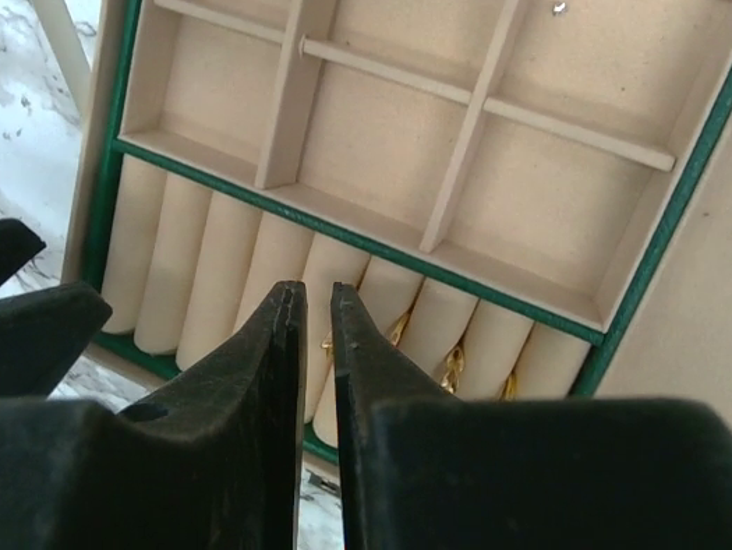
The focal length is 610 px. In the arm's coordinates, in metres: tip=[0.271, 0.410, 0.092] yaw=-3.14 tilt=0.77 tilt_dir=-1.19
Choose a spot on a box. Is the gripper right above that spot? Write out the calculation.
Box: pixel (494, 102)
Going straight down, the gripper lands at: (344, 276)
Gap right in the picture ~ 0.039 m
Gap up in the picture ~ 0.046 m
Picture right, in the arm's axes = (cos(yaw), sin(yaw)) = (cos(-3.14), sin(-3.14)) = (-1.000, -0.002)
Picture up, in the arm's axes = (-sin(yaw), cos(yaw)) = (0.002, -1.000)
Move = gap right * picture right + gap up * picture up = 0.039 * (-1.000, -0.002) + 0.046 * (0.002, -1.000) = (-0.039, -0.046) m
Target = tip + move = (0.271, 0.410) + (-0.039, -0.046) = (0.232, 0.364) m
Length of the move = sqrt((-0.039)**2 + (-0.046)**2) = 0.060 m
Lined up (within 0.02 m)? 0.060 >= 0.02, so no
